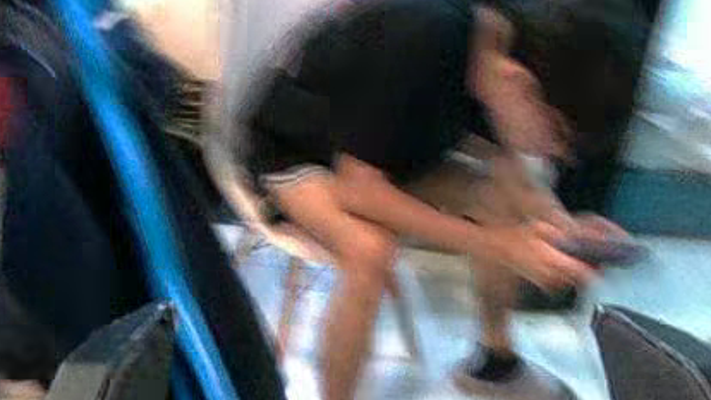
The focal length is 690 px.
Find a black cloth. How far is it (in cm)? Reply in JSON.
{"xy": [373, 88], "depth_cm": 93.3}
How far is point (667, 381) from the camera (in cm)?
8.9
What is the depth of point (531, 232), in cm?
91.2
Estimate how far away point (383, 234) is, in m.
0.963
